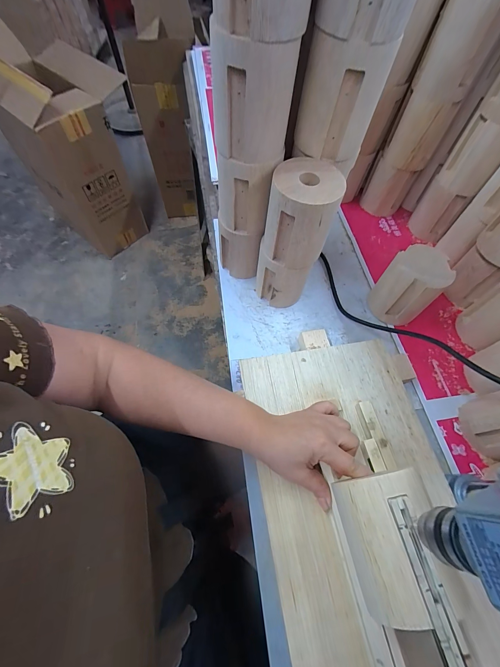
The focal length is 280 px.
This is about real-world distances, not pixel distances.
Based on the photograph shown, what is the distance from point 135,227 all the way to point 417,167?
47.21 inches

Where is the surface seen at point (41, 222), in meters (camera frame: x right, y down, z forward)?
(-1.066, -0.569, 1.452)

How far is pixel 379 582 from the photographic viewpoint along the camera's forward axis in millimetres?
221

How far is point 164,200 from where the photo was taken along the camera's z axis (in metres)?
1.483

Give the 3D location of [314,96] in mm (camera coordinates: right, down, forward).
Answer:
(67, -245, 294)

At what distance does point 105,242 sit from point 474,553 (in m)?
1.584

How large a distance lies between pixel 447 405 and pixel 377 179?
418mm

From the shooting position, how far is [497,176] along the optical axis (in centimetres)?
41.5

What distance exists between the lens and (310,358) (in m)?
0.388

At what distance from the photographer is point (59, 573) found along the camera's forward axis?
0.150 meters

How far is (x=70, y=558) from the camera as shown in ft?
0.511

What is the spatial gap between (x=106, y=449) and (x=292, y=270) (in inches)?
11.39

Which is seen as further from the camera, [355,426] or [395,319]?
[395,319]

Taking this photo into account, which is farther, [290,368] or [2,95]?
[2,95]

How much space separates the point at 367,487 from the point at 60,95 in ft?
4.684

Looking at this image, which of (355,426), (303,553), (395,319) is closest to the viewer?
(303,553)

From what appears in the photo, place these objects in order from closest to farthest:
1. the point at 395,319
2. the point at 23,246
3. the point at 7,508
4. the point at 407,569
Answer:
the point at 7,508
the point at 407,569
the point at 395,319
the point at 23,246

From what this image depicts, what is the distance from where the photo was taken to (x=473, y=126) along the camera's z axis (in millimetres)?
418

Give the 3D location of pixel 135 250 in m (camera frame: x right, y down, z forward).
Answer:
(-0.568, -0.416, 1.417)

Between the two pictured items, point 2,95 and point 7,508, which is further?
point 2,95

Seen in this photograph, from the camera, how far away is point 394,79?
41.6 cm

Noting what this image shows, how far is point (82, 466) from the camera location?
0.597 ft

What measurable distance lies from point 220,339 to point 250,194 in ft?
2.842
